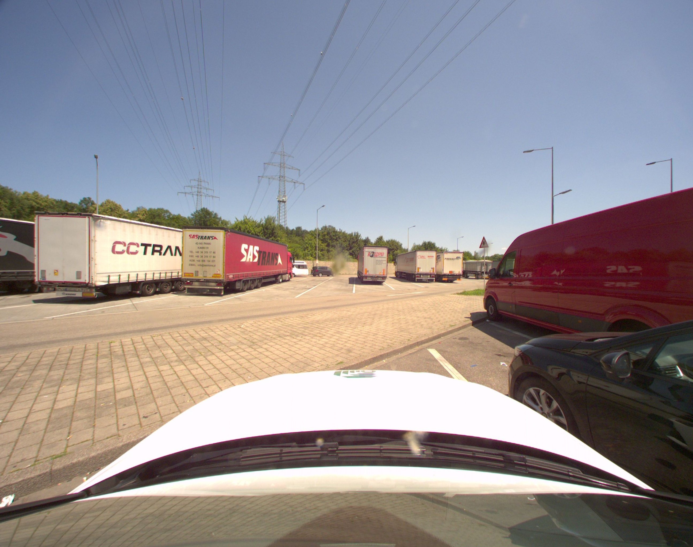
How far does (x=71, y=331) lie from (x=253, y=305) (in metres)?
5.82

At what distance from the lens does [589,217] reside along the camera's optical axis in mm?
4553

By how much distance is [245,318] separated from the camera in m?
8.28

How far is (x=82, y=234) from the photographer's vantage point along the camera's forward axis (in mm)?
11390

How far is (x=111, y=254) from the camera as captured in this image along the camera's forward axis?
12287 millimetres

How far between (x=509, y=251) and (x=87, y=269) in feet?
54.1

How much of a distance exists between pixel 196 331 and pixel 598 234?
26.5ft

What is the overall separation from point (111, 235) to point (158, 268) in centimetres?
327

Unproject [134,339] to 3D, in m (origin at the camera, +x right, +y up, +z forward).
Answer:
(-4.33, -1.33, 5.18)

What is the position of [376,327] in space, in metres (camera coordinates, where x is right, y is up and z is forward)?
(0.64, -1.40, 6.63)

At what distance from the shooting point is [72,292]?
11717mm

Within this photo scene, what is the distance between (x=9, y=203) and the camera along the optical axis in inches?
2829

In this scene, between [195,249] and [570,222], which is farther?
[195,249]

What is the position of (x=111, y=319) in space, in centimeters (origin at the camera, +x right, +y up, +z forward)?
(-791, -155, 857)

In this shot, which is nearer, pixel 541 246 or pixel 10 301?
pixel 541 246

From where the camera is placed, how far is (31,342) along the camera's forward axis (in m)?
5.47

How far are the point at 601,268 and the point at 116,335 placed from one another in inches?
394

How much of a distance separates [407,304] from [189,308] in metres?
9.34

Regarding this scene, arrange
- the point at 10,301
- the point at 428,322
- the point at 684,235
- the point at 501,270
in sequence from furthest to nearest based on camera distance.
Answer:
the point at 10,301
the point at 501,270
the point at 428,322
the point at 684,235

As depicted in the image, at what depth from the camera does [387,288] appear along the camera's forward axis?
23.0 meters

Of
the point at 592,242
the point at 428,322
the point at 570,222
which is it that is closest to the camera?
the point at 592,242

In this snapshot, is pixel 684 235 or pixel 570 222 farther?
pixel 570 222

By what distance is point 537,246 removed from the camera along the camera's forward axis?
5.91 m
